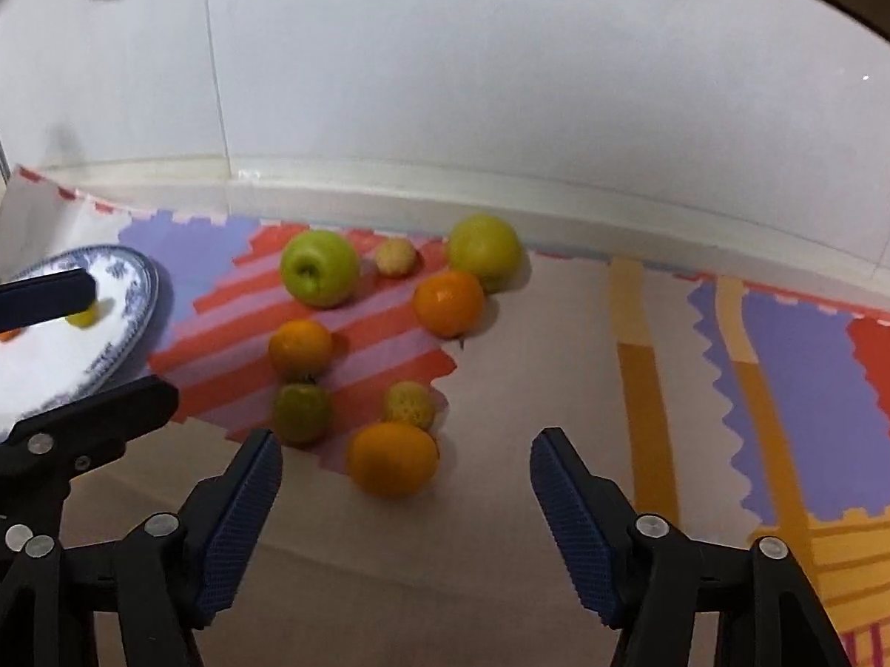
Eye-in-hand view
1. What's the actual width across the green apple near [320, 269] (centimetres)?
5.1
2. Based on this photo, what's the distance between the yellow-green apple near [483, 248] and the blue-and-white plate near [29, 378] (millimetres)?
314
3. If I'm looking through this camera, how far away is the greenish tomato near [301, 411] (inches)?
7.9
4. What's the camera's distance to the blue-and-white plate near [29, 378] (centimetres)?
22.6
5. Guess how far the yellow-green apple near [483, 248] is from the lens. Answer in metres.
0.272
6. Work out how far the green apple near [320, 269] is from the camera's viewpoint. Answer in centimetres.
26.3
